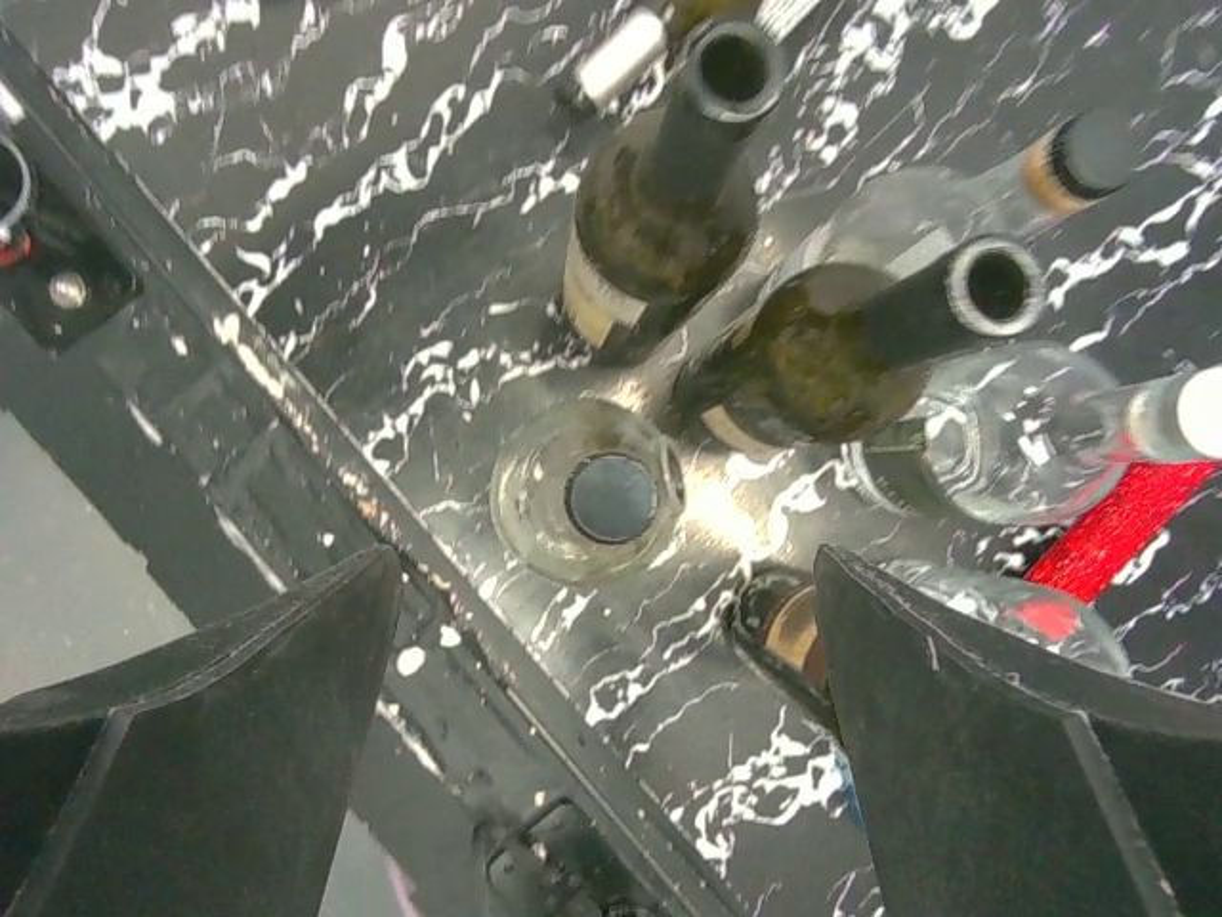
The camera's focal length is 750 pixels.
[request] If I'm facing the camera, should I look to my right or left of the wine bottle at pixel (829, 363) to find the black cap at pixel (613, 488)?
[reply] right
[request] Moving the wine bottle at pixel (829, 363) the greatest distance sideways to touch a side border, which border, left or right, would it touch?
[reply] left
